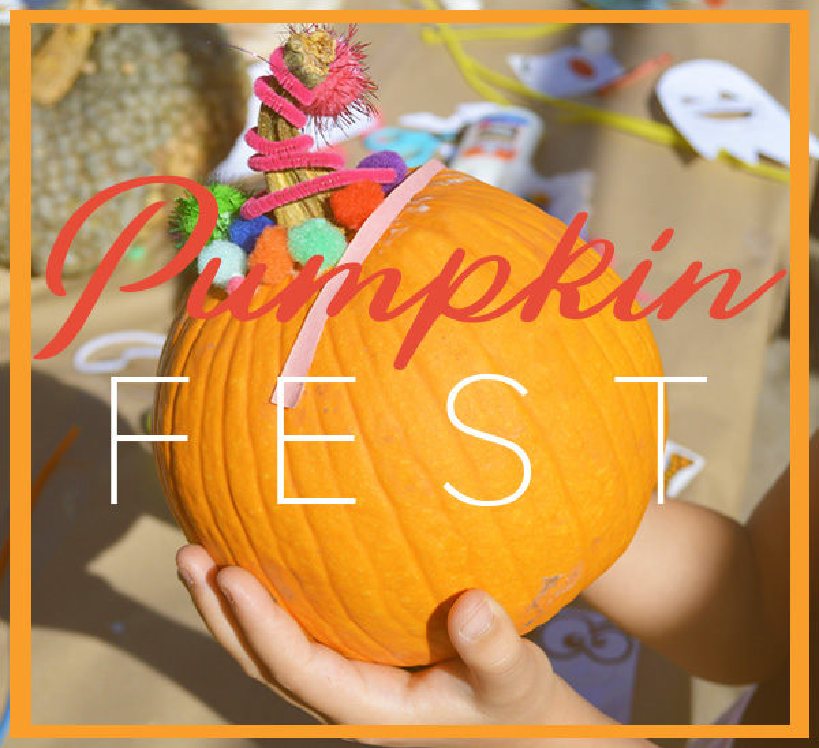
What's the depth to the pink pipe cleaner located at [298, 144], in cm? approximately 30.1 cm
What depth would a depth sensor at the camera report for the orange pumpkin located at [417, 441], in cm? approximately 30.3 cm
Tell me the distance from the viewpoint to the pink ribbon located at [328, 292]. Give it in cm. approximately 30.6 cm
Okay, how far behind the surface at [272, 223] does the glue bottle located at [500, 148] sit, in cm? approximately 23.0 cm
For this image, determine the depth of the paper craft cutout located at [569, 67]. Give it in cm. approximately 59.7 cm
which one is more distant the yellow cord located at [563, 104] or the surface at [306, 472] the yellow cord located at [563, 104]
